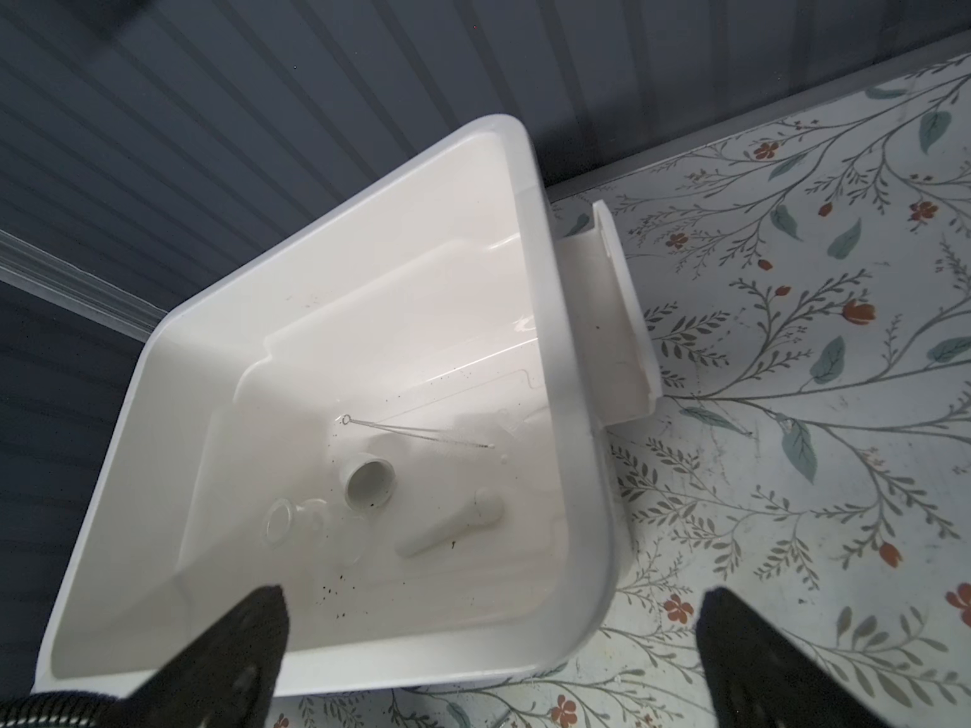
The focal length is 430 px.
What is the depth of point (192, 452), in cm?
32.3
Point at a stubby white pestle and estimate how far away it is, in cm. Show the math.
Location: (483, 509)
Endpoints: (407, 557), (500, 496)
Size in the image = sqrt((500 - 407)^2 + (557 - 496)^2) = 111 px
Actual size ≈ 9.3 cm
Distance from the camera = focal length * actual size / size in the image = 430 * 9.3 / 111 = 36.0 cm
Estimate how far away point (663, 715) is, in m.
0.234
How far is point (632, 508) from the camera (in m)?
0.281
